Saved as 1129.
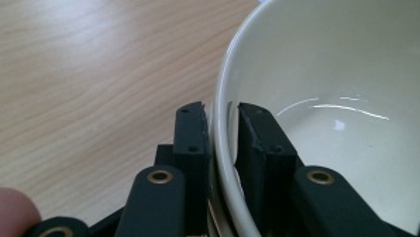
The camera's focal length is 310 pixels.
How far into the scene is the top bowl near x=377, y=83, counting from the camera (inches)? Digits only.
7.4
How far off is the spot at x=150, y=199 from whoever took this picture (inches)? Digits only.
2.5
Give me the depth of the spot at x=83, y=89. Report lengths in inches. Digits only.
8.6
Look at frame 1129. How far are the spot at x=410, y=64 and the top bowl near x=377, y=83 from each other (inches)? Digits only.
0.8
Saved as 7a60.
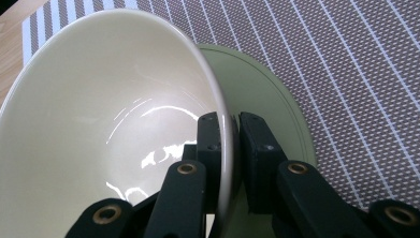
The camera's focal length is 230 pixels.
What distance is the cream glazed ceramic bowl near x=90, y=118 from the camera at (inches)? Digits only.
6.8
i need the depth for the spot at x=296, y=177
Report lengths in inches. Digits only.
2.5
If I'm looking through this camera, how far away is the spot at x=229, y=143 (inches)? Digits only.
3.0
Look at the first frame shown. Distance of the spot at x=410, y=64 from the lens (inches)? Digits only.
7.1
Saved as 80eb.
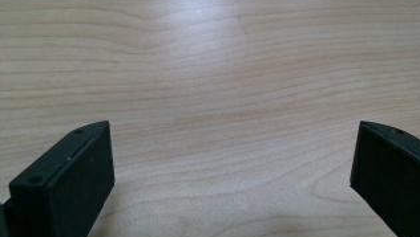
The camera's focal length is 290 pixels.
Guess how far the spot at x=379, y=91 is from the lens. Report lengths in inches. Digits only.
6.5
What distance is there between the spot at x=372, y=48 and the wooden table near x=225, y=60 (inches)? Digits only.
4.0
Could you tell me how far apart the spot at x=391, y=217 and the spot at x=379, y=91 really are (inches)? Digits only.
4.2
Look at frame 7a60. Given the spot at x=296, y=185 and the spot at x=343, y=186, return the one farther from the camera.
spot at x=343, y=186
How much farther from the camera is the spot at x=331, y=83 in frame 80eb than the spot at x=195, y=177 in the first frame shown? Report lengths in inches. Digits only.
3.4
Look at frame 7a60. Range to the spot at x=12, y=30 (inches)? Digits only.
10.5
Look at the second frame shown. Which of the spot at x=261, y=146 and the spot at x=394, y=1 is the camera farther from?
spot at x=394, y=1
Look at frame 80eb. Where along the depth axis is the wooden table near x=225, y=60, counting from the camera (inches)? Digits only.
6.3
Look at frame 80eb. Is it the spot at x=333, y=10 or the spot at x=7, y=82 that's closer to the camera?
spot at x=7, y=82
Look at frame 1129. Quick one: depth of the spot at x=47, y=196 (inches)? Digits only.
6.8
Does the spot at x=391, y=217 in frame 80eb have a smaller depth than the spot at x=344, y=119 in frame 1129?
Yes
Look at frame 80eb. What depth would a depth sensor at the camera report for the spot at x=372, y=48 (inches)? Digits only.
7.4
